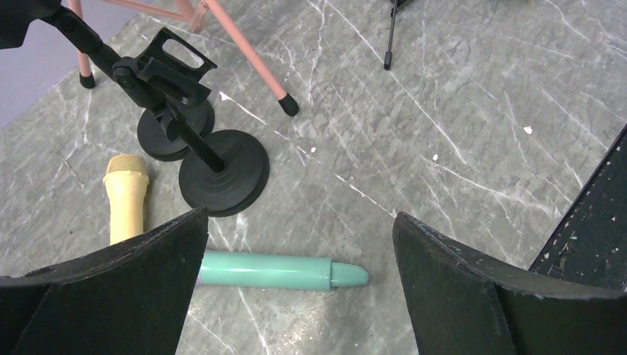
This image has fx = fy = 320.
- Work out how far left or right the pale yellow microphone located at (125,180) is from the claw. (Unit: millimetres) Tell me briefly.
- Approximately 218 mm to the left.
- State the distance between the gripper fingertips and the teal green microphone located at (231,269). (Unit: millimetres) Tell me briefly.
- Something like 200 mm.
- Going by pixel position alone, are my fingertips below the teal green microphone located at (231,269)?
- No.
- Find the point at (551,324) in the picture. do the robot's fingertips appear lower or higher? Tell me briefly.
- In the picture, the robot's fingertips appear higher than the point at (551,324).
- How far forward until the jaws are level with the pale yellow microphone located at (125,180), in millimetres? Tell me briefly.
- Roughly 153 mm ahead of the tips.
